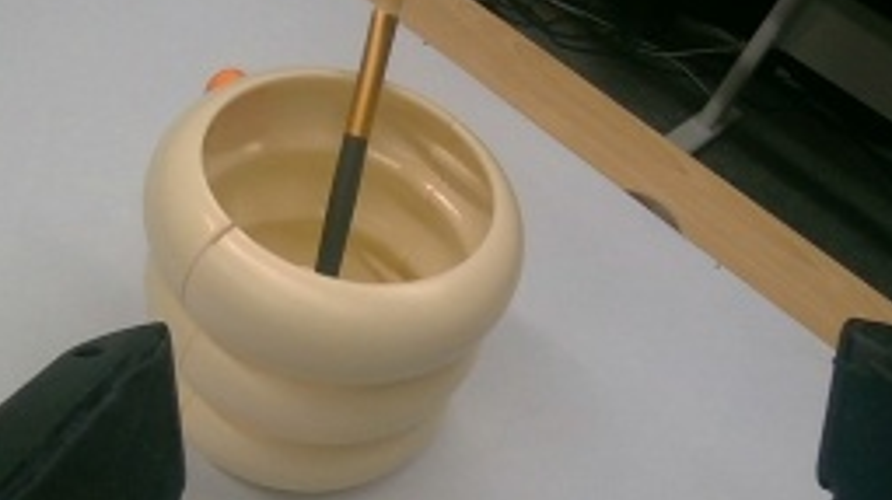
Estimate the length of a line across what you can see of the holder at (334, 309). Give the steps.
Physical span ≈ 12.7 cm
Edge pixels: (334, 71), (334, 491)
Span in pixels = 491 − 71 = 420 px
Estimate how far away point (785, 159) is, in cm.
175.0
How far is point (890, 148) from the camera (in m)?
1.850
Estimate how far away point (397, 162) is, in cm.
25.0
